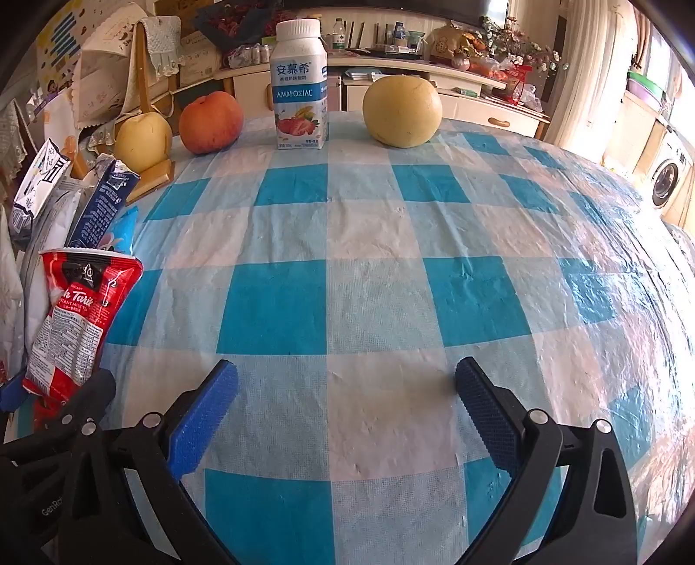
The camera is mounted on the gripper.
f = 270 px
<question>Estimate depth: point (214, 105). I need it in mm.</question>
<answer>205 millimeters</answer>
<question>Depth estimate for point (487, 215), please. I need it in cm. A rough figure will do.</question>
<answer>18 centimeters</answer>
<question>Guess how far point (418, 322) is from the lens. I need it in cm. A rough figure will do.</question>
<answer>13 centimeters</answer>
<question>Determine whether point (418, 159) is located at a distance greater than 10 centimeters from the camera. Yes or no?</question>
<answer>Yes</answer>
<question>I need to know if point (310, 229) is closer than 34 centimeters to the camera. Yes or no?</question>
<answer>Yes</answer>
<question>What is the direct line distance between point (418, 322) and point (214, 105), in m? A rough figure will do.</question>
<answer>0.28 meters</answer>
